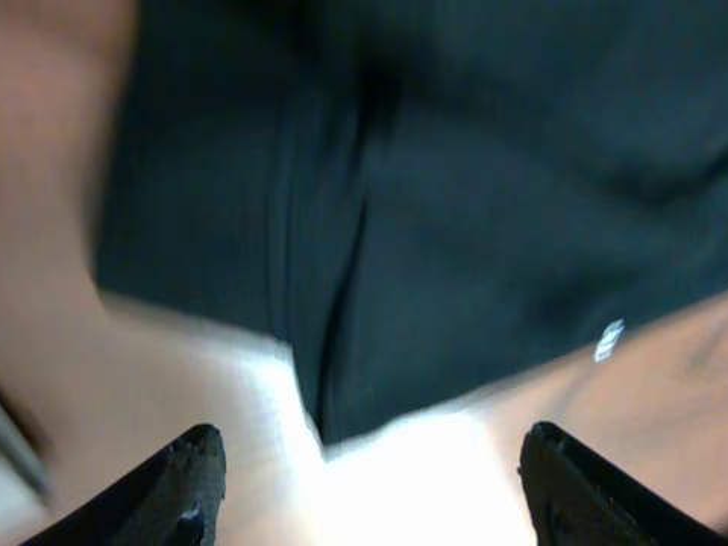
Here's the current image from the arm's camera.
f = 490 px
further back: the spot at (552,307) or the spot at (627,487) = The spot at (552,307)
lens-to-spot at (205,56) distance = 17.2 cm
Distance (the spot at (205,56), the spot at (232,423)) = 15.5 cm
measured depth of the spot at (587,96) = 20.7 cm
the spot at (181,346) camera depth = 20.8 cm
camera-to-spot at (352,193) distance = 19.9 cm
spatial distance the spot at (181,346) to the spot at (627,487) = 17.9 cm
